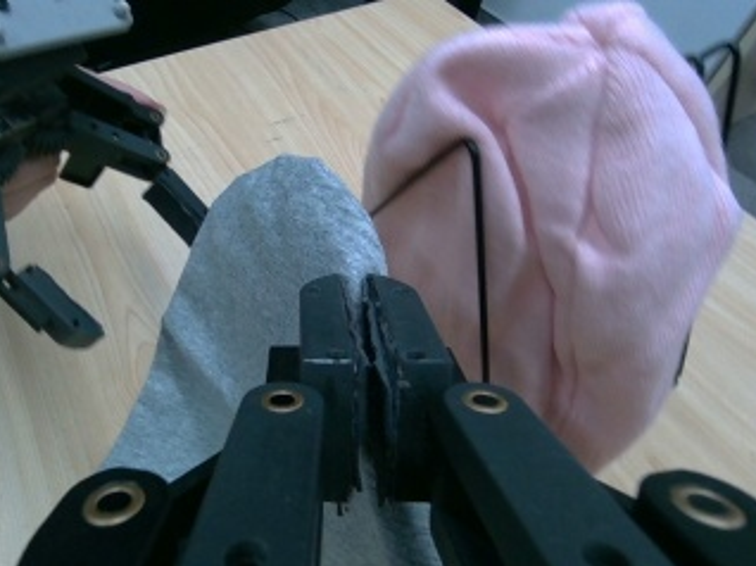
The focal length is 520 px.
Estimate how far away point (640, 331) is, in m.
0.18
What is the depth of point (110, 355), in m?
0.33
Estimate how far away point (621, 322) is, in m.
0.18
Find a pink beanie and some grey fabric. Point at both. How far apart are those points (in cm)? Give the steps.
Pink beanie: pixel (576, 96), depth ≈ 16.0 cm
Grey fabric: pixel (224, 317), depth ≈ 16.3 cm
Gap across the image ≈ 13.0 cm
Depth gap = 16.3 − 16.0 = 0.3 cm
Straight-line distance = √(gap across the image² + depth gap²) = √(13.0² + 0.3²) = 13.0 cm
